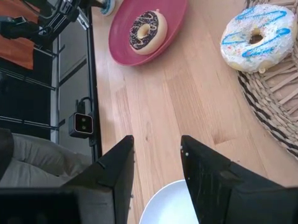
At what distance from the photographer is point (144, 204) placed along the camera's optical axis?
329mm

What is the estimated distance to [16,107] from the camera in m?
1.802

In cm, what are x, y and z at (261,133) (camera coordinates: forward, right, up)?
(24.4, 13.6, -2.6)

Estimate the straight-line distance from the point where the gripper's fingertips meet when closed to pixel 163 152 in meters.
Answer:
0.224

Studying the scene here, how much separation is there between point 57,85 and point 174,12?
2190 mm

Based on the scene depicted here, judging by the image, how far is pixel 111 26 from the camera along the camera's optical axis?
46.6cm

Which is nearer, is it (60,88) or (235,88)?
(235,88)

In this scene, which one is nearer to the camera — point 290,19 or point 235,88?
point 290,19

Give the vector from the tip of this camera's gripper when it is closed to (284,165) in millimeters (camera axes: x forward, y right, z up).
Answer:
(114, 143, -41)

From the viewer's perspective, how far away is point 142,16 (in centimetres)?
38.8

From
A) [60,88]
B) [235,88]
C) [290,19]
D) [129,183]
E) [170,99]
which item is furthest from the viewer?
[60,88]

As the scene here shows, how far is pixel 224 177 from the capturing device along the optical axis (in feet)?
0.208

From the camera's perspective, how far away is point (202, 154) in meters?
0.081

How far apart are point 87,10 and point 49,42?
0.218 m

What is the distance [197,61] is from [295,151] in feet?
0.600

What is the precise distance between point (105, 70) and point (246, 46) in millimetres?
334

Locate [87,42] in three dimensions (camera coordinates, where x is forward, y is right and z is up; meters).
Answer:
(0.571, -0.178, 0.201)

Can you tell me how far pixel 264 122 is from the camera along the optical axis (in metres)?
0.238

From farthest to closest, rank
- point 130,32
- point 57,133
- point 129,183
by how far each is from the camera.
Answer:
1. point 57,133
2. point 130,32
3. point 129,183

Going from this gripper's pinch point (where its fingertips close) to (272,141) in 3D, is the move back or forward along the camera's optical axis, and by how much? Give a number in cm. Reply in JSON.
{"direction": "forward", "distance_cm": 12.6}

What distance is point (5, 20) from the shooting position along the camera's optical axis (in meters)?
0.606

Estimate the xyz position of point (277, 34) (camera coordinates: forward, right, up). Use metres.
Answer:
(0.227, 0.144, 0.086)

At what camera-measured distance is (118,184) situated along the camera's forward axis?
63mm

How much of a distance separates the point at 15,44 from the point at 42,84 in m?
0.457

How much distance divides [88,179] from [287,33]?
0.259 m

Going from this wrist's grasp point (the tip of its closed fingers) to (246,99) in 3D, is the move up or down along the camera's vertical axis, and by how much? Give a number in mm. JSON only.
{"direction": "up", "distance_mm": 35}

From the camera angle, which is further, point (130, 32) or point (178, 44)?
point (130, 32)
